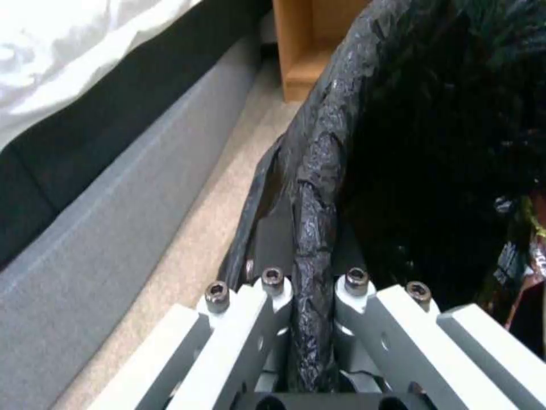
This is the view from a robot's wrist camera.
Is the camera more than 90 cm away from the surface at x=94, y=220? Write 1 for yes and 0 for no.
Answer: 0
Range to the surface at x=72, y=393? Measure in cm. Answer in a sentence.
Answer: The distance from the camera to the surface at x=72, y=393 is 46.2 cm.
Any idea how far the surface at x=72, y=393 is from the surface at x=14, y=76? Measure in cm. Answer in a sentence.
Answer: Measured point to point, the surface at x=72, y=393 and the surface at x=14, y=76 are 37.5 cm apart.
Range to the surface at x=139, y=110? Measure in cm. Answer in a sentence.
Answer: The surface at x=139, y=110 has a depth from the camera of 55.0 cm.
depth from camera for the surface at x=31, y=337
Measure in cm. Answer in a sentence.
Answer: The surface at x=31, y=337 lies at roughly 40.9 cm from the camera.
